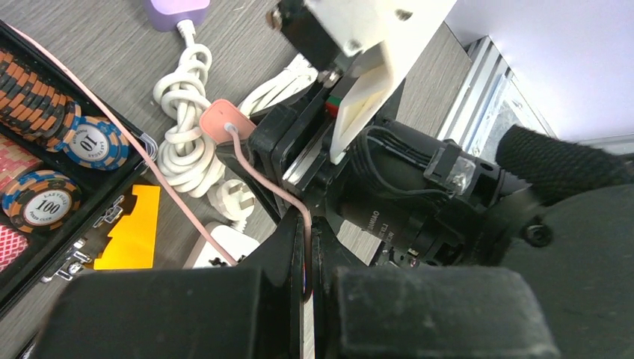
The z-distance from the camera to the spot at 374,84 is 3.9 in.
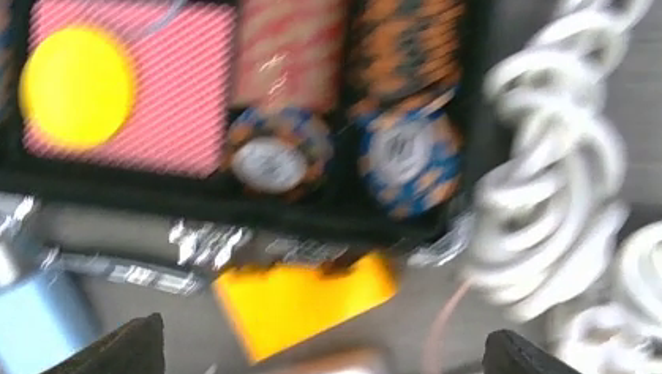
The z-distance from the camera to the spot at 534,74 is 9.7 in.
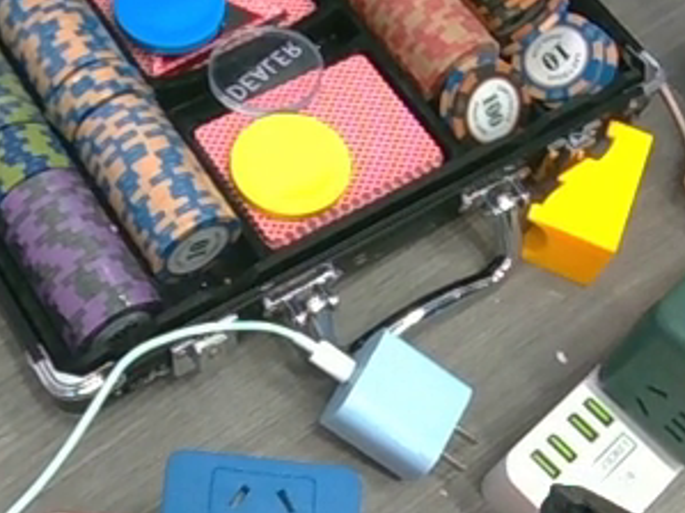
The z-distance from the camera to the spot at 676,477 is 15.9 in.
